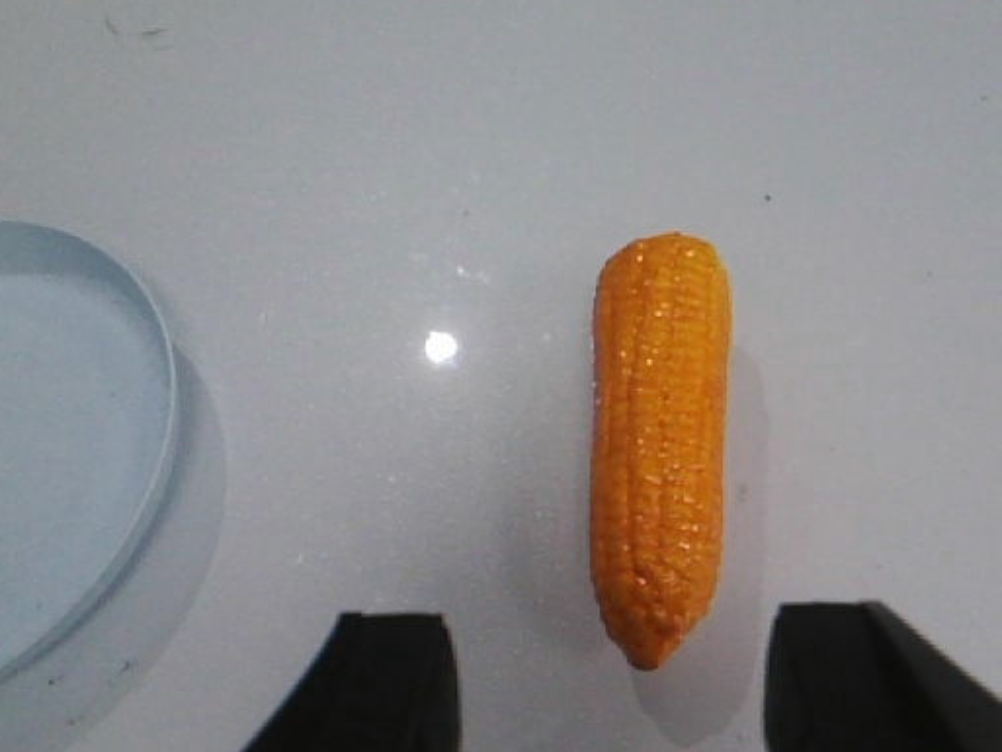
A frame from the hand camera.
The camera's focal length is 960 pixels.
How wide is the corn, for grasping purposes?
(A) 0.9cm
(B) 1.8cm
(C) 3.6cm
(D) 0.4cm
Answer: (C)
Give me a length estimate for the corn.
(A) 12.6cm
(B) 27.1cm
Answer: (A)
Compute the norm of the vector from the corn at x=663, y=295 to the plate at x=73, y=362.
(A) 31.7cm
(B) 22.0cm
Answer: (B)
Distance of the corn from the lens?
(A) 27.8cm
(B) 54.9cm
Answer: (A)
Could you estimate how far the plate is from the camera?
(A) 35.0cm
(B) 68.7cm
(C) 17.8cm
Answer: (A)
